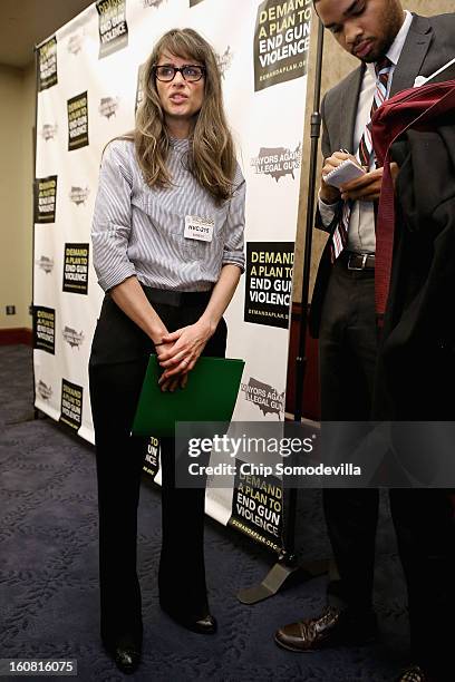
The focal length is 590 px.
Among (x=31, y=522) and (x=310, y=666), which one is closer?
(x=310, y=666)

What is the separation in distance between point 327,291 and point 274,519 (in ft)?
3.13

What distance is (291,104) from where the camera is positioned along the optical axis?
1.98 meters

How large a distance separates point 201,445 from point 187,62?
1007mm

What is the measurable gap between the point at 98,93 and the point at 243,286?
4.90 ft

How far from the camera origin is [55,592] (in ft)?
6.22

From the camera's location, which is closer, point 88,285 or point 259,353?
point 259,353

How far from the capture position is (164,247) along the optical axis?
1509 millimetres

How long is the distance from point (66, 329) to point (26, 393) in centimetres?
131

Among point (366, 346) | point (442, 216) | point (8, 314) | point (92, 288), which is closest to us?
point (442, 216)

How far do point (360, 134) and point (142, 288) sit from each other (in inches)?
26.8

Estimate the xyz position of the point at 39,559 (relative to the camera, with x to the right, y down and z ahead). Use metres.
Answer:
(-0.67, 0.78, 2.09)

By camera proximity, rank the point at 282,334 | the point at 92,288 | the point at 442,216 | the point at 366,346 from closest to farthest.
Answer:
the point at 442,216 → the point at 366,346 → the point at 282,334 → the point at 92,288

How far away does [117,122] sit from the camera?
2.87 meters

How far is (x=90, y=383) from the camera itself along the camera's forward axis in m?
1.53

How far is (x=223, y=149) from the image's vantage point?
5.04ft

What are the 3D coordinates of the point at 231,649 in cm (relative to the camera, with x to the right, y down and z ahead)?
(1, 86, 165)

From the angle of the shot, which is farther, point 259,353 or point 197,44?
point 259,353

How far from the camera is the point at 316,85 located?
186 cm

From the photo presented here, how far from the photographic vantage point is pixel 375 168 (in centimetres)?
140

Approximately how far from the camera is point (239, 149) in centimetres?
219

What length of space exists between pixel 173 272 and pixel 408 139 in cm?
67

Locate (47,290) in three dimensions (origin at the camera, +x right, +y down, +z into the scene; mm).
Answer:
(-1123, -316, 3666)
